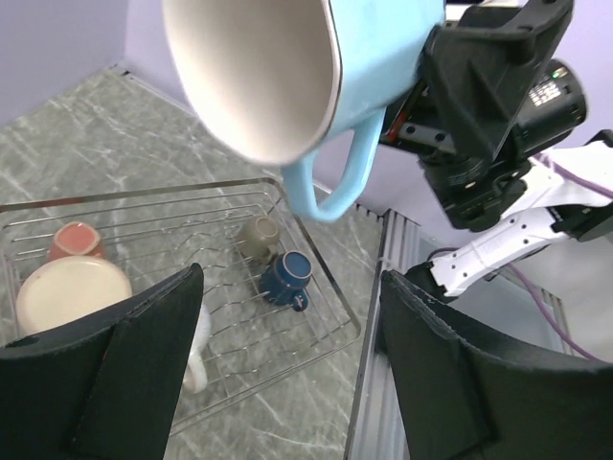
Operator: Under the convention that brightness falls off with distance from the lens in a depth image, which object shows up more brightly, the white mug at (194, 379) or the light blue mug at (280, 76)?
Robot: The light blue mug
Operator: Which would a lidar pulse from the camera bounce back from sooner: the white mug at (194, 379) or the light blue mug at (280, 76)?
Robot: The light blue mug
